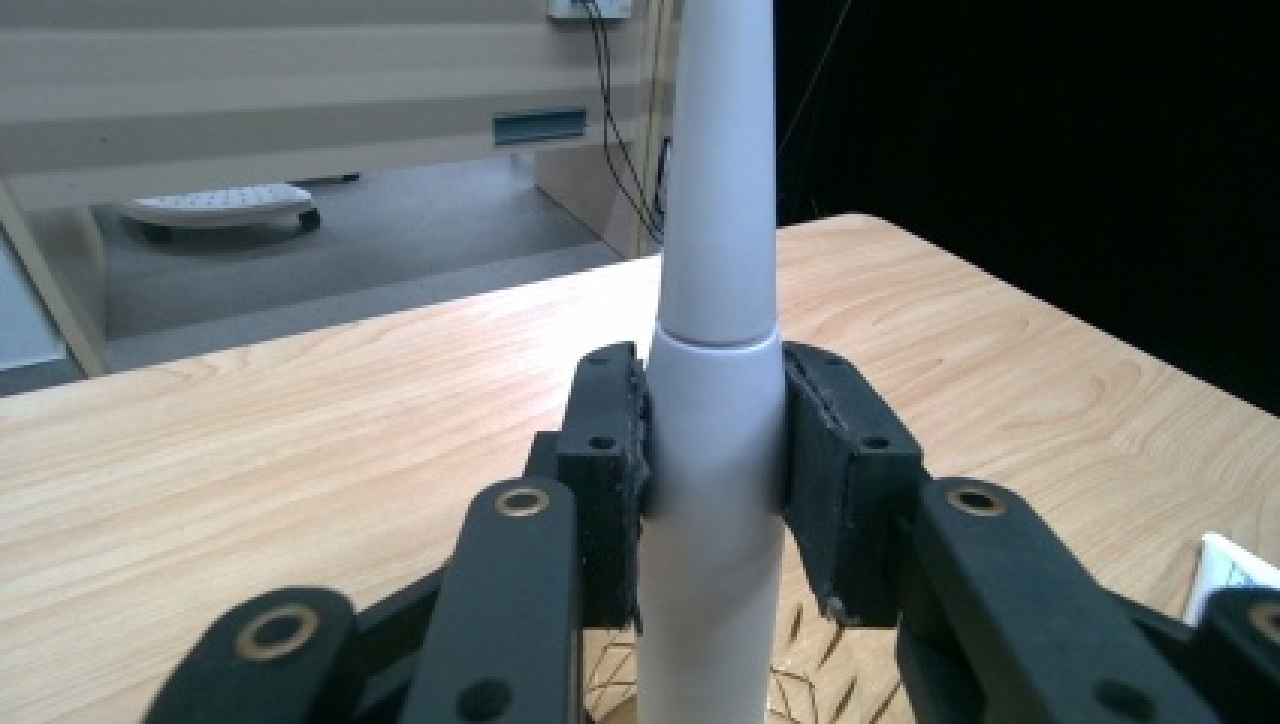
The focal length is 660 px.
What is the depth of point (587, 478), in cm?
7.5
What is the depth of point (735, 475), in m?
0.093
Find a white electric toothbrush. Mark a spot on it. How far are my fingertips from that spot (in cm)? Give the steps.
Where the fingertips would meet: pixel (696, 405), depth ≈ 11.4 cm
White electric toothbrush: pixel (716, 387), depth ≈ 9.1 cm
Forward = object depth - fingertip depth = 9.1 - 11.4 = -2.3 cm
Right of the fingertips ≈ 0.1 cm
Down from the fingertips ≈ -0.4 cm
Straight-line distance = √(forward² + right² + down²) = √((-2.3)² + 0.1² + (-0.4)²) = 2.3 cm
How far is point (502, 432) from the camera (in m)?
0.309
